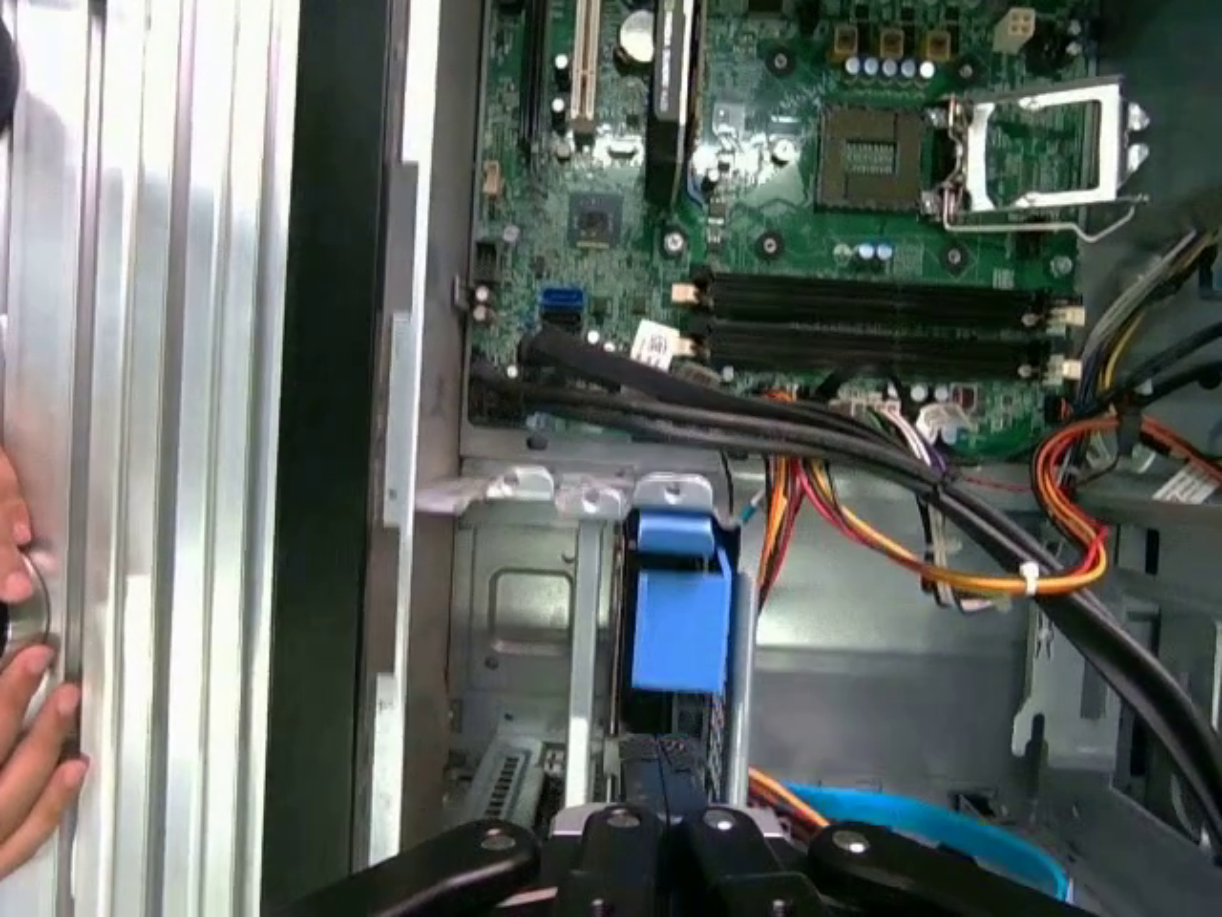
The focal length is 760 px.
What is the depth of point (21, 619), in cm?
32.7
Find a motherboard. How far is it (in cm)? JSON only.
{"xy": [711, 176], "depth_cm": 29.6}
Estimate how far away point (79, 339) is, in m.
0.330
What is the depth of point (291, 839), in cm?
15.4
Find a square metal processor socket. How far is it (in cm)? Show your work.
Position in the image: (867, 144)
Endpoints: (819, 156), (920, 161)
Span in pixels = √((920 - 819)² + (161 - 156)²) = 101 px
Real span ≈ 4.1 cm
Depth = focal length · real span / span in pixels = 760 · 4.1 / 101 = 30.9 cm
